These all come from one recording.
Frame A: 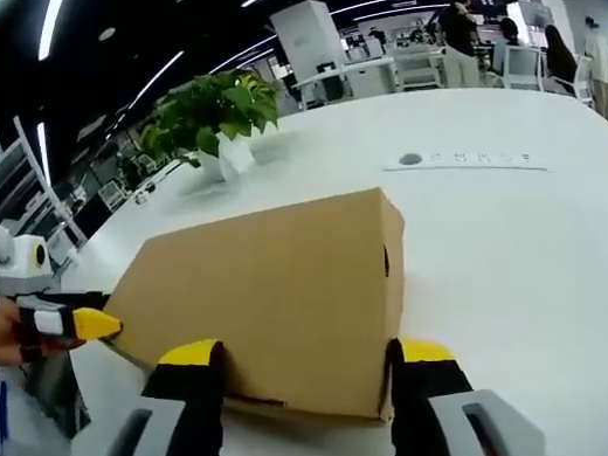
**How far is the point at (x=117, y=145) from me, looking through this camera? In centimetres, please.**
447.5 centimetres

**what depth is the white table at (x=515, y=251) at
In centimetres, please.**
17.6 centimetres

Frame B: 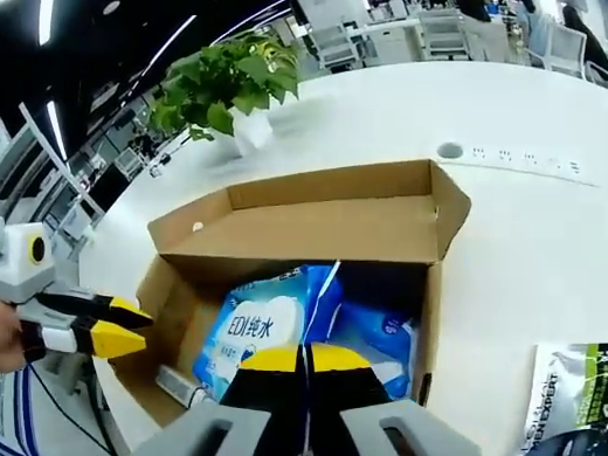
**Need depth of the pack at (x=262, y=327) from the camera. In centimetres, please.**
15.2 centimetres

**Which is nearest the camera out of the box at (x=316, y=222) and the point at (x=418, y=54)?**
the box at (x=316, y=222)

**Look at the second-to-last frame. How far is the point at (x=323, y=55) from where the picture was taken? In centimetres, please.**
409.1 centimetres

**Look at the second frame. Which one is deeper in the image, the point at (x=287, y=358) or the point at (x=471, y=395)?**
the point at (x=471, y=395)

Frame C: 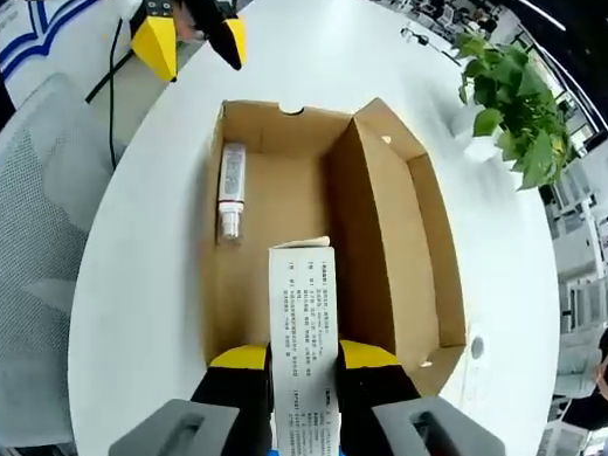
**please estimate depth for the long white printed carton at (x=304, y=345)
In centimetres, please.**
8.9 centimetres

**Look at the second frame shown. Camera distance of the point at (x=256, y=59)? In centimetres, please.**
39.0 centimetres

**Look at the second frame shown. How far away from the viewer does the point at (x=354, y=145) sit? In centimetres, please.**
40.1 centimetres

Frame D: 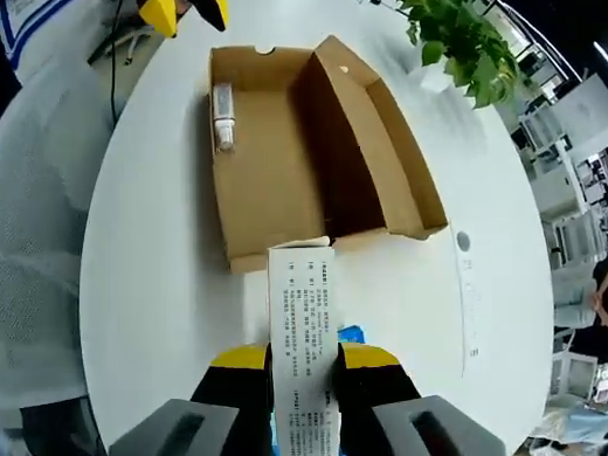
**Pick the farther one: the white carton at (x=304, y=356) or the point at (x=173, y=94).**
the point at (x=173, y=94)

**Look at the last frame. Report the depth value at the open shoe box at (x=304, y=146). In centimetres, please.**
33.8 centimetres

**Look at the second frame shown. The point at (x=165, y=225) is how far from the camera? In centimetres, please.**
27.3 centimetres

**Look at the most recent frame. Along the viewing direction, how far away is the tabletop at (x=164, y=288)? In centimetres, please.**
23.5 centimetres

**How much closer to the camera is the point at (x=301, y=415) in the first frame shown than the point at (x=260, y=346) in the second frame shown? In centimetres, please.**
6.1 centimetres

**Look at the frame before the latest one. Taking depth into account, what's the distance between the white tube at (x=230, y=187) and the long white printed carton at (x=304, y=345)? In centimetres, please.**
20.4 centimetres

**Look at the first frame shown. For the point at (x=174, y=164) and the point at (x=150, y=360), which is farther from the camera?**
the point at (x=174, y=164)

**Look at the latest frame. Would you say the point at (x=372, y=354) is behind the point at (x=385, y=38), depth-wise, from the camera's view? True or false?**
false

